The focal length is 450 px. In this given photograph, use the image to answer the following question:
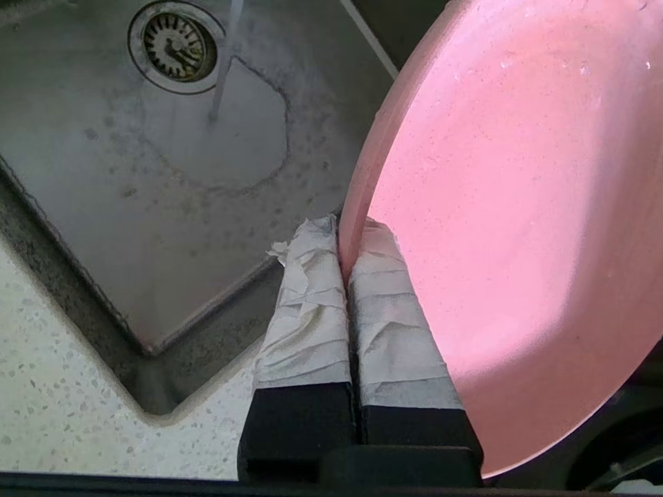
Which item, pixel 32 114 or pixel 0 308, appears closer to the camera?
pixel 0 308

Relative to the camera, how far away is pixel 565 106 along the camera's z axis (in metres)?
0.18

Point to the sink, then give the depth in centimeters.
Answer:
(57, 137), 45.1 centimeters

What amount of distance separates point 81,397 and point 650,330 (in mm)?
285

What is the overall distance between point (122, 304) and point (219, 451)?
0.24 metres

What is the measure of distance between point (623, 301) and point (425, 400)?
176 millimetres

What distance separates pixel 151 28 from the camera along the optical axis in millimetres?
521

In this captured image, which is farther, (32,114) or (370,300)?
(32,114)

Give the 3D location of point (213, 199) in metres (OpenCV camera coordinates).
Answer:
(-0.137, -0.057, 0.513)

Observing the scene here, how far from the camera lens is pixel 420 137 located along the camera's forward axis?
0.474 ft

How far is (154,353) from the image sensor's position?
0.44m

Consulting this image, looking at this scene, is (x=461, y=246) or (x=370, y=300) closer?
(x=370, y=300)

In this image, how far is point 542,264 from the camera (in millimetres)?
203

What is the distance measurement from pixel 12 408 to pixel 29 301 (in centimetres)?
5.8

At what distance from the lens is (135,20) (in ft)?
1.69

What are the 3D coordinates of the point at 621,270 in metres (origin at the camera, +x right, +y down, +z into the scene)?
(0.132, 0.010, 0.215)

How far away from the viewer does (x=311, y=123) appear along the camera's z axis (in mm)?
595

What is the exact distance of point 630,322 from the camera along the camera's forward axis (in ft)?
0.69
